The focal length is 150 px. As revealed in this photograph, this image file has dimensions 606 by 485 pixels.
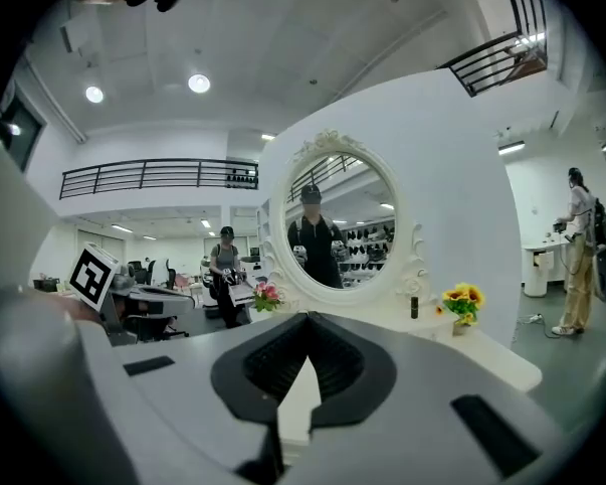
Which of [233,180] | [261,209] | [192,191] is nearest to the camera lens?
[261,209]

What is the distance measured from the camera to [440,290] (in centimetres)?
43.9

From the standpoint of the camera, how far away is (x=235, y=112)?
354.4cm

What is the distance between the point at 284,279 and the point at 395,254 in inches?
17.02

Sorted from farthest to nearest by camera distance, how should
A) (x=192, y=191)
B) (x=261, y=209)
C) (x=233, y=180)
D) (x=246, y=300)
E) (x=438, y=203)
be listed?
(x=233, y=180)
(x=192, y=191)
(x=261, y=209)
(x=246, y=300)
(x=438, y=203)

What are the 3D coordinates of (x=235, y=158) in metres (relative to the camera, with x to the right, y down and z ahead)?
(-2.180, -2.692, 4.300)

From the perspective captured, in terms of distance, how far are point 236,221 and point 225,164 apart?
66.42 inches

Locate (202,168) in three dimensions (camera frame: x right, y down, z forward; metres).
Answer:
(-2.686, -1.952, 3.393)

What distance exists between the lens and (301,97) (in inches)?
151.00

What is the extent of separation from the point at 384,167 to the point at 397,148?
15.7 centimetres

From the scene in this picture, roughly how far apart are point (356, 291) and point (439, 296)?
32.7cm

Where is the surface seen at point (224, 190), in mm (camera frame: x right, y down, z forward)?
(-2061, -1350, 3627)

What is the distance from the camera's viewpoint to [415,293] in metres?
0.46

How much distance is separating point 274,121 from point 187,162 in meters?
3.01

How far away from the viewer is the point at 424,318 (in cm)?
38.8

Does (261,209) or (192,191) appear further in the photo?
(192,191)

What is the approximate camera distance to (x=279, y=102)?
3.90 metres

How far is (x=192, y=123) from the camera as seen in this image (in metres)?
3.18

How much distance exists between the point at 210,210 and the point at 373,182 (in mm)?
4199

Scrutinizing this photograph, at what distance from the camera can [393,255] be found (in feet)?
1.67

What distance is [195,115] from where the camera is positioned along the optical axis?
303.4cm

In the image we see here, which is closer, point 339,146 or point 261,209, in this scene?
point 339,146

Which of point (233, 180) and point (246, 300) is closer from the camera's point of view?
point (246, 300)
